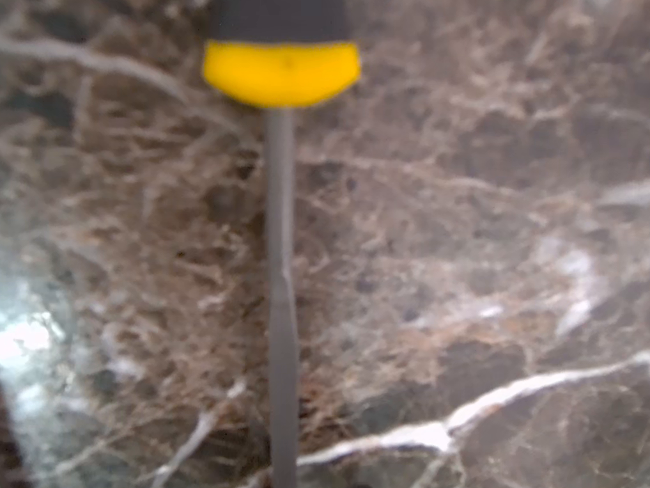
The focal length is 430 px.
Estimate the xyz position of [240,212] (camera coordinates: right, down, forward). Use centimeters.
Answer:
(-1.3, -0.4, 6.3)

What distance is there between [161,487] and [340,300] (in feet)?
0.166

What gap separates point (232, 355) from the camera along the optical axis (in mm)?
73

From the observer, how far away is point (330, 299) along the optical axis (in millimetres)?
74

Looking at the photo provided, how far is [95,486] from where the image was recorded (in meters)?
0.076

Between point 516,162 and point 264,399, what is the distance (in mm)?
59

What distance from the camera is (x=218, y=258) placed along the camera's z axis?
0.214 feet

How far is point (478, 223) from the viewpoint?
0.077 m

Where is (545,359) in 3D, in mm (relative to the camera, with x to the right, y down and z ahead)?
(48, 24, 97)

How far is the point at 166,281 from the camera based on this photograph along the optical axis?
0.210 ft

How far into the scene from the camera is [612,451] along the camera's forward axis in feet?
0.399

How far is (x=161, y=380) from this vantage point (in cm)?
7.1

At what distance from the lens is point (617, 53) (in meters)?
0.071

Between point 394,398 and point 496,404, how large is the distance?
0.089ft

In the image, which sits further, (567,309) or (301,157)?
(567,309)

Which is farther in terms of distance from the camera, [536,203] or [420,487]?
[420,487]

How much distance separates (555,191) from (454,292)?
0.077 ft

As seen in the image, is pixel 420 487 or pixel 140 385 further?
pixel 420 487

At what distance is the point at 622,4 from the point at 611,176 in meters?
0.026

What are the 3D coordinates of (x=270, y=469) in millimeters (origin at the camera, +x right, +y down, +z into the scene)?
(-12, 44, 87)

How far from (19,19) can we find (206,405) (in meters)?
0.059
